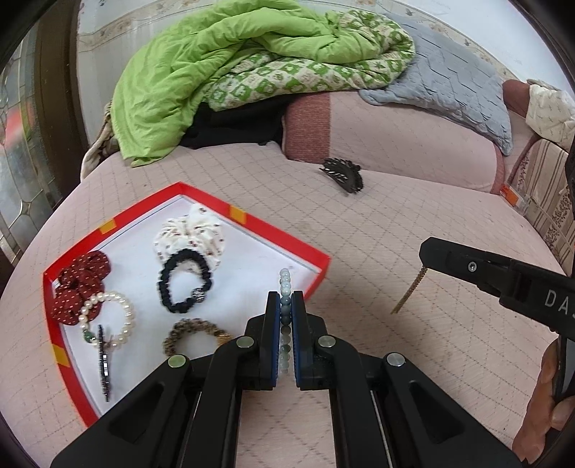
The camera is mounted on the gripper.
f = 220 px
The extra depth of the red tray at <308, 252> over the point at <244, 382> is 16 centimetres.
Looking through the camera, the white scrunchie at <190, 234> is about 21 centimetres away.
The green duvet at <216, 71> has a depth from the camera of 41 centimetres.
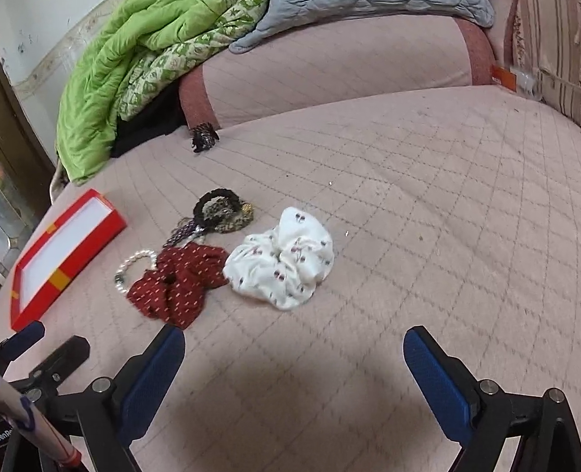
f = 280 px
The extra depth of the white scrunchie at <283, 264> over the point at <104, 412> is 15 centimetres.
Looking through the camera, the point at <121, 172> is about 57 centimetres away.
The point at <388, 449> has a depth from the camera of 11 centimetres.
